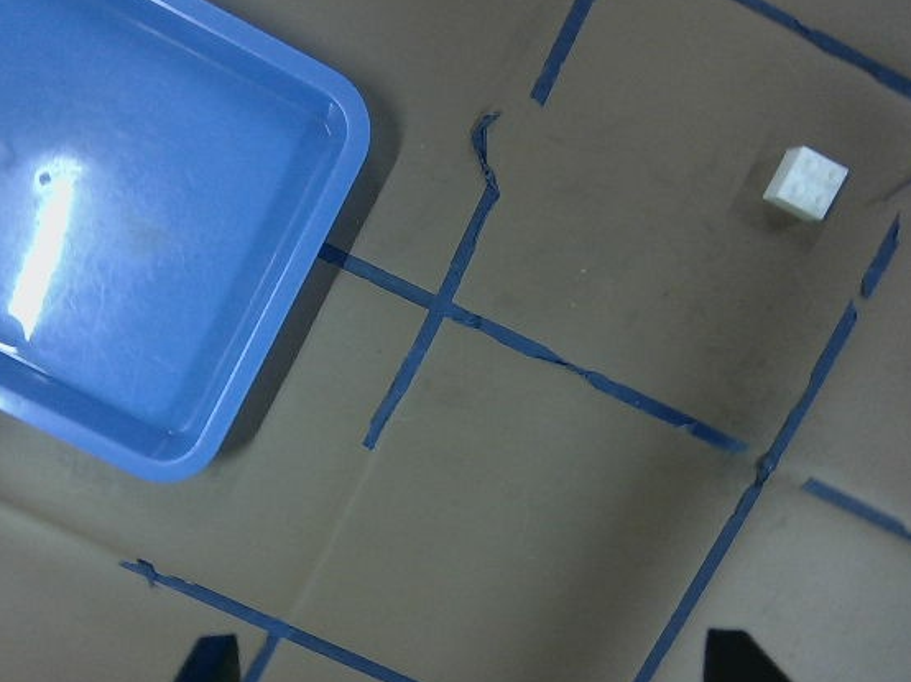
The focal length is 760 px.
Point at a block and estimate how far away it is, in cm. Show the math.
Position in the image: (808, 181)
Edges: (778, 169), (832, 198)
Apparent size = sqrt((832 - 778)**2 + (198 - 169)**2) = 61 px
Real size ~ 3.5 cm
Depth = focal length * real size / apparent size = 760 * 3.5 / 61 = 43.6 cm
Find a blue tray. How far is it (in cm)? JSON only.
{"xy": [120, 170], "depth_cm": 46.1}
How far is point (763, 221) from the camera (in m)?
0.472
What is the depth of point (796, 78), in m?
0.458
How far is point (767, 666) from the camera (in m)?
0.127
